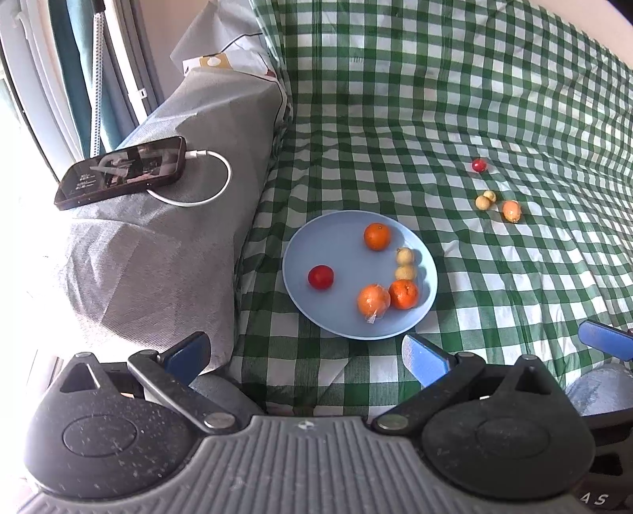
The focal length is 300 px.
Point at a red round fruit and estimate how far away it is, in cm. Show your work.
Position in the image: (321, 275)
Opposite edges: (307, 277), (333, 277)
Size in pixels = 333 - 307 = 26 px
Real size: about 3.1 cm
Distance from the camera = focal length * real size / size in pixels = 300 * 3.1 / 26 = 35.8 cm
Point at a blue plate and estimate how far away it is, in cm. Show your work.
Position in the image: (330, 240)
Opposite edges: (283, 256), (435, 294)
Size in pixels = sqrt((435 - 283)^2 + (294 - 256)^2) = 157 px
Real size: about 19.6 cm
Distance from the camera = focal length * real size / size in pixels = 300 * 19.6 / 157 = 37.5 cm
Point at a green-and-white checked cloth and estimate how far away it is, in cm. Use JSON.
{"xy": [400, 89], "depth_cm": 57.4}
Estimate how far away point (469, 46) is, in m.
0.47
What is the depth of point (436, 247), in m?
0.41
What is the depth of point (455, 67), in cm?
51.2
